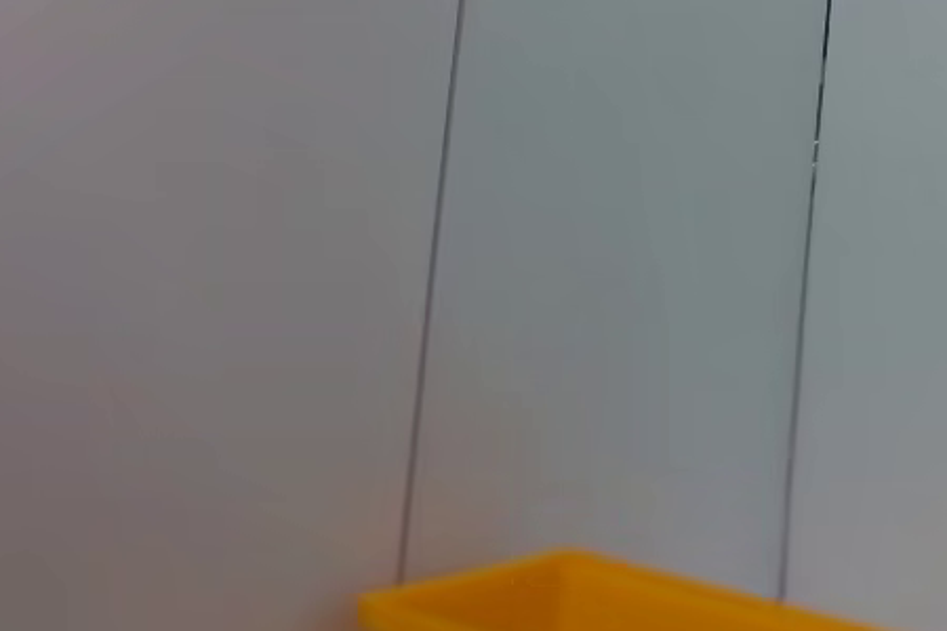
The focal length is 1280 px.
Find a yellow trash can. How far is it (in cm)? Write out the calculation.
Pixel: (586, 598)
Edge pixels: (358, 605), (794, 605)
Apparent size = 794 − 358 = 436 px
Real size ≈ 18.5 cm
Depth = focal length × real size ÷ apparent size = 1280 × 18.5 ÷ 436 = 54.3 cm
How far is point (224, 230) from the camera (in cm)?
46.4
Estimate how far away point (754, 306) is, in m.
0.822
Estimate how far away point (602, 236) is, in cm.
66.9
